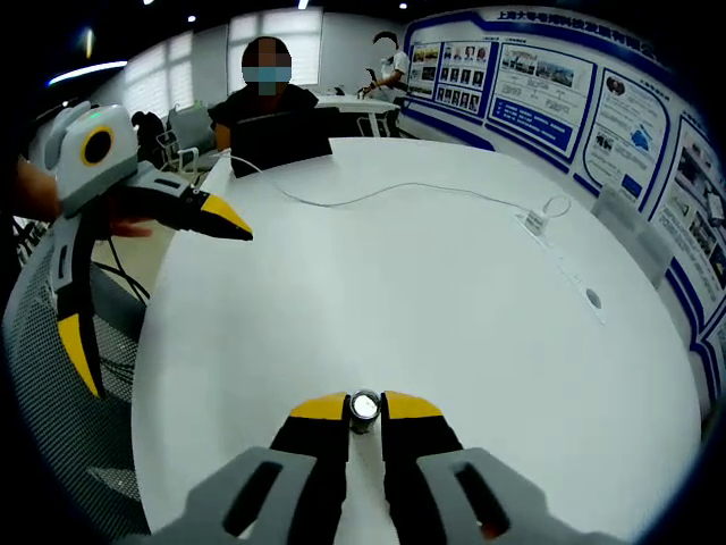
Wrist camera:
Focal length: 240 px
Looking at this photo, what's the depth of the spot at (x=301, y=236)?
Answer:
approximately 27.8 centimetres
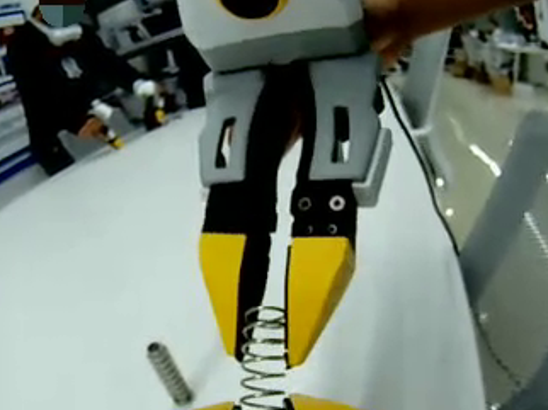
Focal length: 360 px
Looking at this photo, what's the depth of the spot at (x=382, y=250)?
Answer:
approximately 36.8 centimetres
